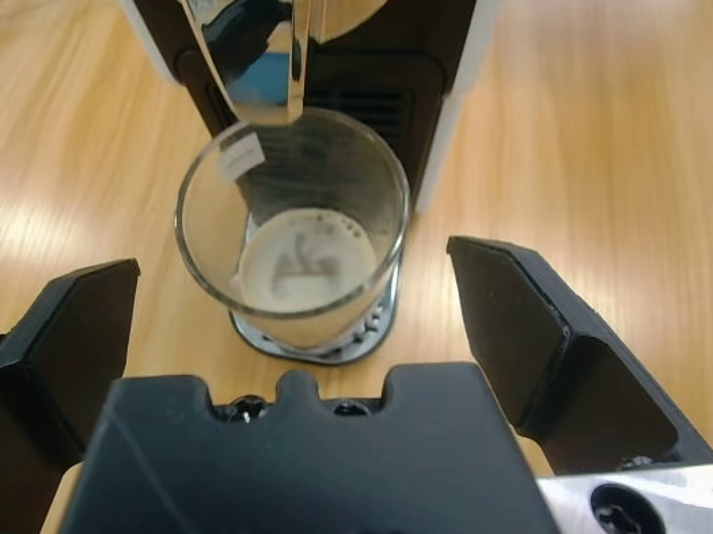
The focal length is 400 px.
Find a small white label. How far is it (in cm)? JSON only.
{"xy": [243, 155], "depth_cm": 14.1}
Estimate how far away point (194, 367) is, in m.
0.220
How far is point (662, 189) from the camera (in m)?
0.218
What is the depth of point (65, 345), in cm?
8.4
